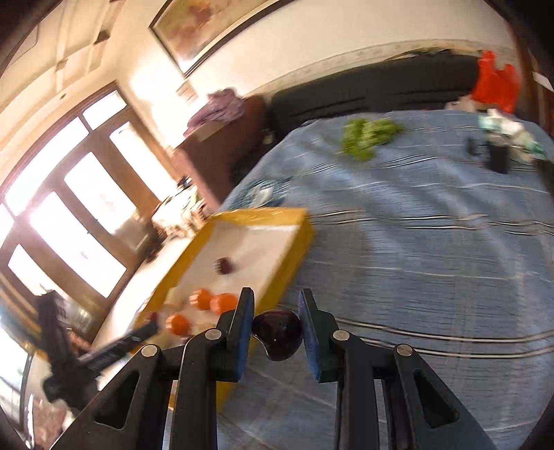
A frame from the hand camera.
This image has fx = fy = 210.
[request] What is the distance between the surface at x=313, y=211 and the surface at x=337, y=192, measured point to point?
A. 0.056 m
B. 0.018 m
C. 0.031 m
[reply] A. 0.056 m
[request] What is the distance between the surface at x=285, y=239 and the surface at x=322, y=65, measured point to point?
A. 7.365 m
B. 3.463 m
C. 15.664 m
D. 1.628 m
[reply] D. 1.628 m
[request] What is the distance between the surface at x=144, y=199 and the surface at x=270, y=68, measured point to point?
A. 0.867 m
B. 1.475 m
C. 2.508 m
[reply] C. 2.508 m
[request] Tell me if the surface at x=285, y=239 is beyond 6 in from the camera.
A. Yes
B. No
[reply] A. Yes
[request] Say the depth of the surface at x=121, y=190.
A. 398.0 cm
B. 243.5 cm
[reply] B. 243.5 cm
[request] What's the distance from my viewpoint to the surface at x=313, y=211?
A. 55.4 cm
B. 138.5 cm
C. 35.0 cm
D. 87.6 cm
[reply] C. 35.0 cm
